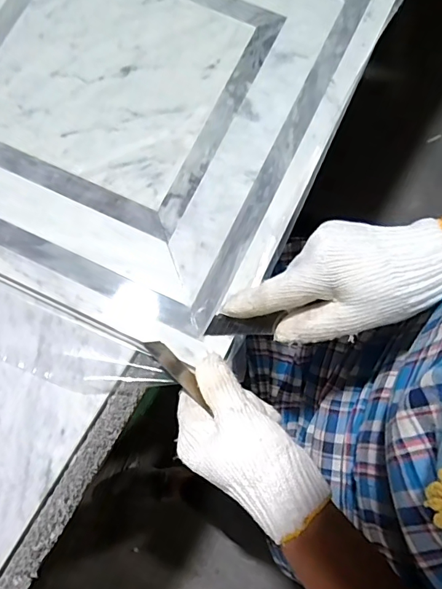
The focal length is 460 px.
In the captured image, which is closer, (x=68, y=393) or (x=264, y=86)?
(x=68, y=393)

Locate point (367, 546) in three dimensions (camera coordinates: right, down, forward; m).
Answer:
(0.097, 0.171, 0.303)

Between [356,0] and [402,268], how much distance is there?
0.967ft

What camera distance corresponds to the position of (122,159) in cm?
39.4

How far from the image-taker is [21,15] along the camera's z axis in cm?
43.4

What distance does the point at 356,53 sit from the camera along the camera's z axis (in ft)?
1.427

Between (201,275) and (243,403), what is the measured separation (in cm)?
10.9

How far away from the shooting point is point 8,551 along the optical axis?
316 millimetres

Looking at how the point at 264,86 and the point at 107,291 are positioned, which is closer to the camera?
the point at 107,291

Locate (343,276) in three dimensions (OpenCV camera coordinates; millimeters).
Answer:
(77, -9, 300)

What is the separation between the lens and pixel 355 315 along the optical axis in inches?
12.14

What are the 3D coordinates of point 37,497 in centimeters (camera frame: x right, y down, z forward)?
(-14.0, 15.5, 32.8)

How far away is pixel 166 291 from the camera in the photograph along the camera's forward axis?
0.363 m

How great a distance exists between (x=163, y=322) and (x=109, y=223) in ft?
0.312

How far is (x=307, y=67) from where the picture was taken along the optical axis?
1.408ft

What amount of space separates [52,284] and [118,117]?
158 mm

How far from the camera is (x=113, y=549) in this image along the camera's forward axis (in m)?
1.032

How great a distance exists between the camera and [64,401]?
1.140ft

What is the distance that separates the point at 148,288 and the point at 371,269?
6.54 inches

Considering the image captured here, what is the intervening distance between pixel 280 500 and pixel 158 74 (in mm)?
362
